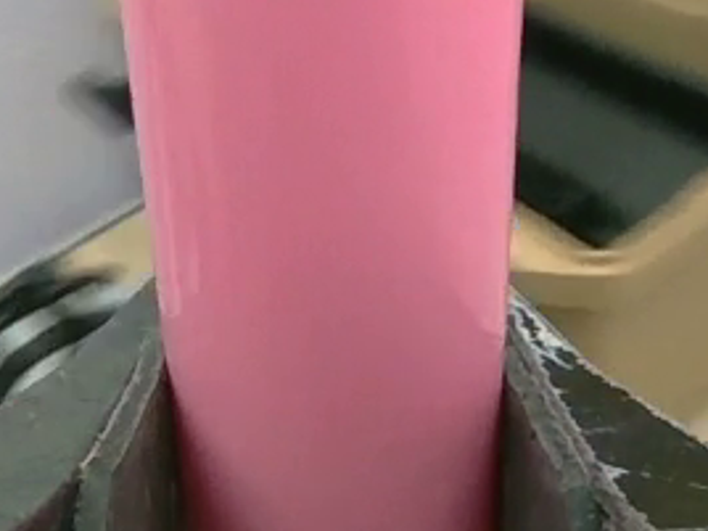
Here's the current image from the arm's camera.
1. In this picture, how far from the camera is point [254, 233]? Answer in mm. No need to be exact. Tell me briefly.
The range from the camera to point [254, 233] is 86 mm.
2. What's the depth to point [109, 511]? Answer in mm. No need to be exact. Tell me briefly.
Point [109, 511] lies at roughly 78 mm from the camera.
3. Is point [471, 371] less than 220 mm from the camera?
yes
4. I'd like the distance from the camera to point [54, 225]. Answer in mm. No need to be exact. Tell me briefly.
The depth at point [54, 225] is 874 mm.
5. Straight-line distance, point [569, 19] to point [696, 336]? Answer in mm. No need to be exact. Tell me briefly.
From point [569, 19] to point [696, 336] it is 245 mm.
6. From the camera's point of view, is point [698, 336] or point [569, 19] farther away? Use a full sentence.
In this photo, of point [569, 19] and point [698, 336], the more distant one is point [569, 19].
